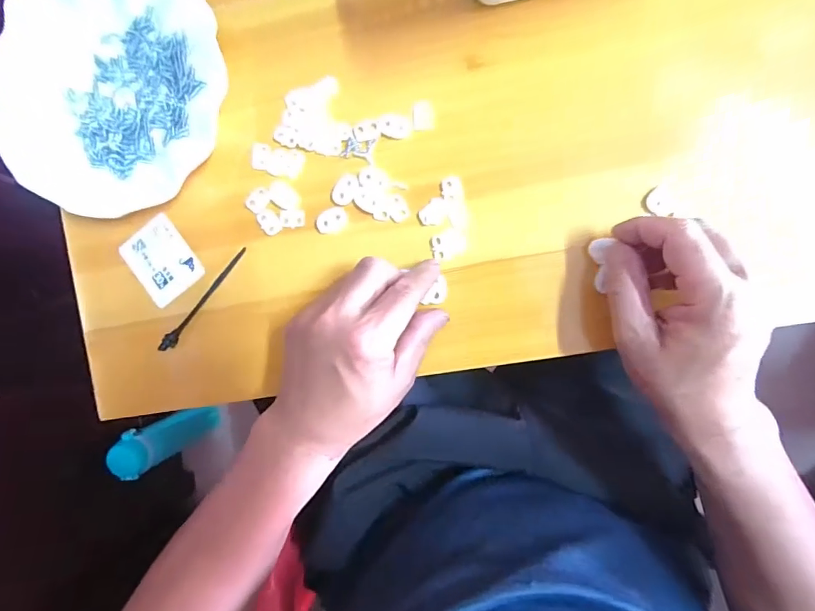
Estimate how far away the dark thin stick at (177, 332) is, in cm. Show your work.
Edge pixels: (241, 248), (164, 351)
True size ≈ 10.1 cm
Apparent size = √((241 - 164)² + (351 - 248)²) = 129 px
Focal length ≈ 450 px
Depth = focal length × true size / apparent size = 450 × 10.1 / 129 = 35.2 cm
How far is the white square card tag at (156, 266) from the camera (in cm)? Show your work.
Edge pixels: (139, 229), (184, 291)
True size ≈ 6.2 cm
Apparent size = √((184 - 139)² + (291 - 229)²) = 77 px
Depth = focal length × true size / apparent size = 450 × 6.2 / 77 = 36.2 cm
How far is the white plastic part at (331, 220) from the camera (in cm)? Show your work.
Edge pixels: (315, 220), (348, 220)
True size ≈ 2.4 cm
Apparent size = 348 - 315 = 33 px
Depth = focal length × true size / apparent size = 450 × 2.4 / 33 = 32.7 cm
